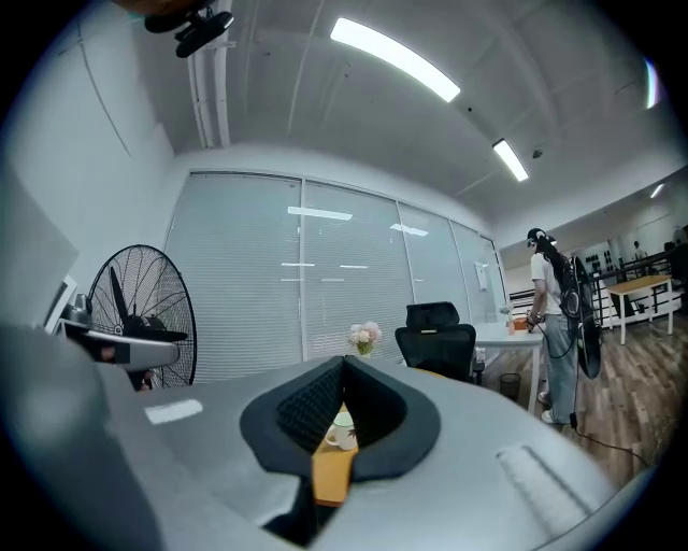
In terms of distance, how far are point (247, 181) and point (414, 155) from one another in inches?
103.32

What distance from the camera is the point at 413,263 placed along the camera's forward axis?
66.57 inches

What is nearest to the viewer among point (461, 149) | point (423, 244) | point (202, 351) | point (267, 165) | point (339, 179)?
point (202, 351)

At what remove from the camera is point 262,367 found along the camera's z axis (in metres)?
0.95

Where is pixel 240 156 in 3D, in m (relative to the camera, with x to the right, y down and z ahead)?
(-1.023, -1.174, 1.225)

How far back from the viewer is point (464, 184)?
285.8cm

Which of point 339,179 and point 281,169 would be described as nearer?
point 281,169

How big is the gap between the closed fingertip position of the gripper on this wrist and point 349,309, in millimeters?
1206

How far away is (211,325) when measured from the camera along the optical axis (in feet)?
2.92

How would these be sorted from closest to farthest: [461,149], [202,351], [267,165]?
[202,351] < [267,165] < [461,149]

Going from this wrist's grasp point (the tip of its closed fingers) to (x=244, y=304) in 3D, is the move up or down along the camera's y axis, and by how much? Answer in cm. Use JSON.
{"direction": "down", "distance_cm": 14.1}

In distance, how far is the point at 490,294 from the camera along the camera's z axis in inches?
95.83

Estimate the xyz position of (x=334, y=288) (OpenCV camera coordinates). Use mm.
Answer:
(-75, 103, 1284)

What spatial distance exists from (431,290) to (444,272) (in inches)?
15.79

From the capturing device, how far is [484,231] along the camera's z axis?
2.88m

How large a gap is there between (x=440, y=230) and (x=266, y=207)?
86.83 inches

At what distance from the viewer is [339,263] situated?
1.35 meters

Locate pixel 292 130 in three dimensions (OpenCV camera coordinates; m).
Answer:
(-0.620, -1.754, 1.531)

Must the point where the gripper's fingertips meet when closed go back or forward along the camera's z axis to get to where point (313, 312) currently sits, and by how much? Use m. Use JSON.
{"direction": "forward", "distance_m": 1.070}

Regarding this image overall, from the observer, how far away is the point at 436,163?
2.45 meters

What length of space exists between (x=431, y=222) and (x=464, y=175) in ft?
5.82

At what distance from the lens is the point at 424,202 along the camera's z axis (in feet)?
6.90

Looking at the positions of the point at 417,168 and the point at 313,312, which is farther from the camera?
the point at 417,168

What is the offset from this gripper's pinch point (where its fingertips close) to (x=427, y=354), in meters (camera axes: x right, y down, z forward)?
(0.557, 0.468, 0.844)

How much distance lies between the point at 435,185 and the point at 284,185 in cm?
251.2

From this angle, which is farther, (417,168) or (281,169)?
(417,168)

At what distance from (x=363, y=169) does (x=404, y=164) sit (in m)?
0.93
